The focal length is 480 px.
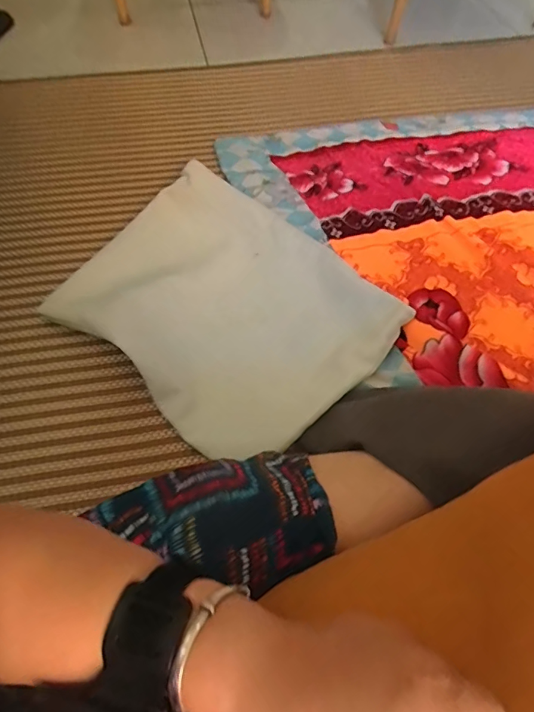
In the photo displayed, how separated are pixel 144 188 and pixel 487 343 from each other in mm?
633

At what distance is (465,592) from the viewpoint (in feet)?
0.934

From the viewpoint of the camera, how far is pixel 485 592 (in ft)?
0.910

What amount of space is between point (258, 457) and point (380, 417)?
142mm

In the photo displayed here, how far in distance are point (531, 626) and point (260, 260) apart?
1.932 feet

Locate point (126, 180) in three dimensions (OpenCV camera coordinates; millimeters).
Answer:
(-251, -313, 853)

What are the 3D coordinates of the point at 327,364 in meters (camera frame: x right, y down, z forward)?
(0.082, 0.011, 0.643)

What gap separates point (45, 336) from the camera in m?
0.677

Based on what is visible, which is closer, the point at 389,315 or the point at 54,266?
the point at 389,315

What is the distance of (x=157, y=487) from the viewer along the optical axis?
1.346ft

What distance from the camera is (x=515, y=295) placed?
2.301ft

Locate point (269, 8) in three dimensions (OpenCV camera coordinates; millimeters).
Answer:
(7, -895, 1230)

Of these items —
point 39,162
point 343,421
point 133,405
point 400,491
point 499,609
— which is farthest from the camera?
point 39,162

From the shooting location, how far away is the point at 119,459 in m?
0.577

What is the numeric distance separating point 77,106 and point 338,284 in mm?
650

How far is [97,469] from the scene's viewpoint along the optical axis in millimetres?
568

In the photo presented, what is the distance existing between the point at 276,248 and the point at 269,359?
7.65 inches

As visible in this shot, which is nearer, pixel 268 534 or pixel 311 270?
pixel 268 534

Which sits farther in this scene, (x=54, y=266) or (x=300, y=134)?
(x=300, y=134)

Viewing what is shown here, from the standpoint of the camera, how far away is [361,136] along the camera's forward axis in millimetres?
925

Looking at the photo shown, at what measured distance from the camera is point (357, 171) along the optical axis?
86.0cm

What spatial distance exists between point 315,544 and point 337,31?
4.791ft

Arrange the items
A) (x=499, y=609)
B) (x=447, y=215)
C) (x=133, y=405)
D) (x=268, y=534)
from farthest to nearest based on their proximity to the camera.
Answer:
(x=447, y=215)
(x=133, y=405)
(x=268, y=534)
(x=499, y=609)
